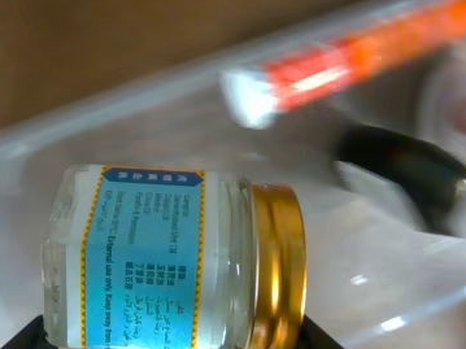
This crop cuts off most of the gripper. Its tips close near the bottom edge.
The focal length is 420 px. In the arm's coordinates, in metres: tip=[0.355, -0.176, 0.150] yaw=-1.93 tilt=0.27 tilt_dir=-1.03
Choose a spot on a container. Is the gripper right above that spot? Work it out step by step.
Container: pixel (57, 122)
Going straight down, the gripper lands at: (128, 180)
Error right in the picture ≈ -0.039 m
Error up in the picture ≈ 0.035 m
Picture right, in the arm's axes = (cos(yaw), sin(yaw)) = (cos(-1.93), sin(-1.93)) = (-0.352, -0.936)
Picture up, in the arm's axes = (-sin(yaw), cos(yaw)) = (0.936, -0.352)
Move = error right * picture right + error up * picture up = -0.039 * (-0.352, -0.936) + 0.035 * (0.936, -0.352) = (0.046, 0.024) m
Target = tip + move = (0.355, -0.176) + (0.046, 0.024) = (0.401, -0.152) m
Length of the move = sqrt(0.046^2 + 0.024^2) = 0.052 m
Lined up (within 0.02 m)? 0.052 >= 0.02, so no
